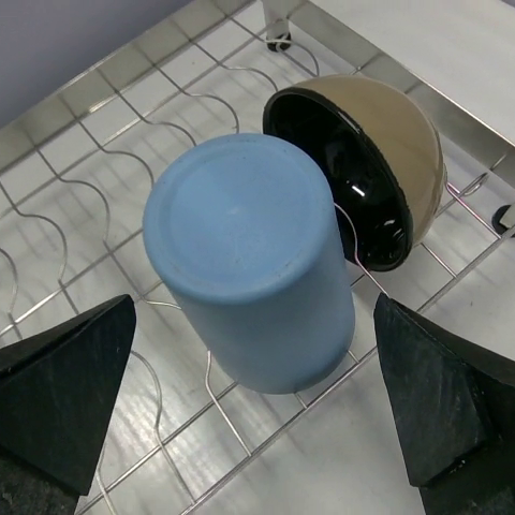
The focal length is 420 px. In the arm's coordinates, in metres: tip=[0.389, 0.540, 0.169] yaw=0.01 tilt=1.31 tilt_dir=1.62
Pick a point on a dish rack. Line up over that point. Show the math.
Dish rack: pixel (26, 249)
Where the gripper would land: (252, 307)
Offset right in the image ~ -0.220 m
Offset up in the image ~ 0.105 m
Image right, in the arm's axes = (cos(yaw), sin(yaw)) = (cos(0.01), sin(0.01)) = (1.000, 0.010)
Image up, in the arm's axes = (-sin(yaw), cos(yaw)) = (-0.010, 1.000)
Move = offset right * image right + offset up * image up = -0.220 * (1.000, 0.010) + 0.105 * (-0.010, 1.000) = (-0.221, 0.103) m
Goal = tip + move = (0.389, 0.540) + (-0.221, 0.103) = (0.168, 0.643) m
Length of the move = sqrt((-0.221)**2 + 0.103**2) = 0.244 m
Already lined up (within 0.02 m)? 0.244 >= 0.02, so no
